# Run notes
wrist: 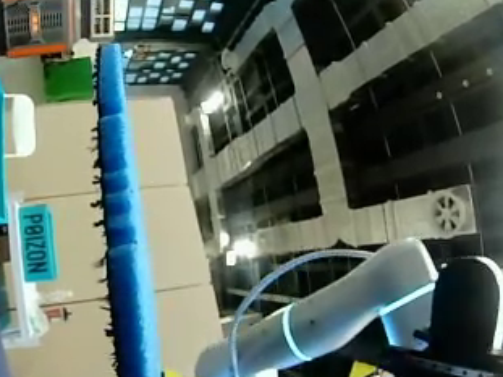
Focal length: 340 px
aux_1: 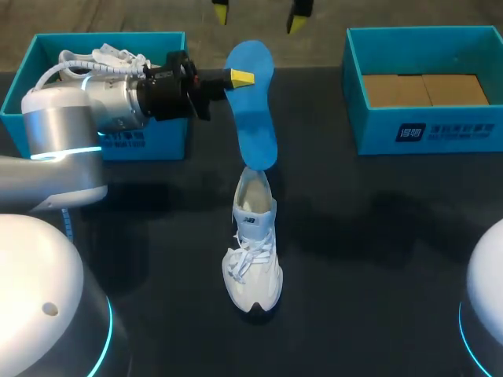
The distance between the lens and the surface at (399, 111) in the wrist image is 4.44 m.
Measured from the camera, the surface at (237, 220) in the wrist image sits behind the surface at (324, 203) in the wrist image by 2.11 m.
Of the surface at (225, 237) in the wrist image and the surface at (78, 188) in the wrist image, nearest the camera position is the surface at (78, 188) in the wrist image.
